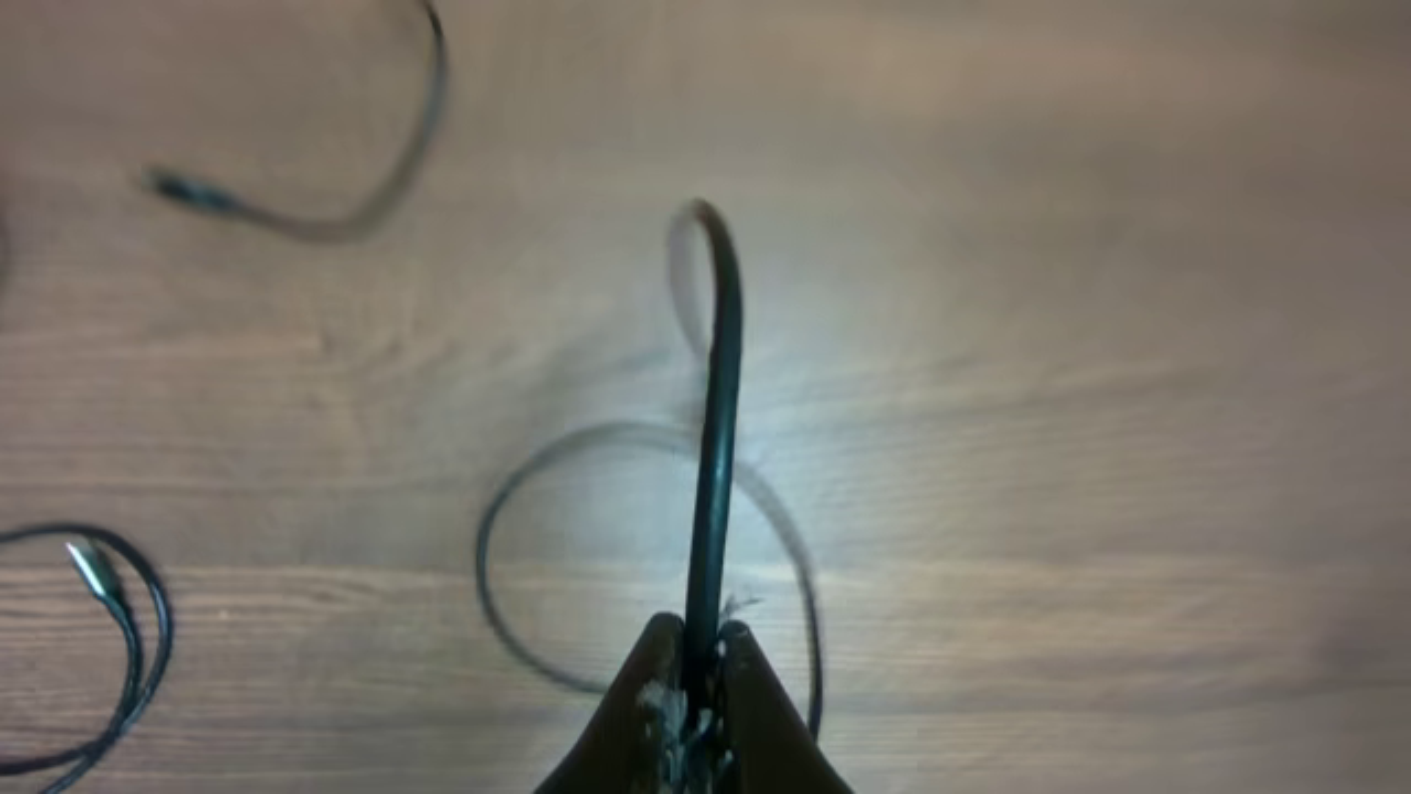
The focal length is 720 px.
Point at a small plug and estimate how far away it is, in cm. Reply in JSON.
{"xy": [179, 188], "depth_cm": 38.6}
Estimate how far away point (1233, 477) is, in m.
0.459
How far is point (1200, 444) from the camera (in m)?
0.460
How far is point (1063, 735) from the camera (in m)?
0.412
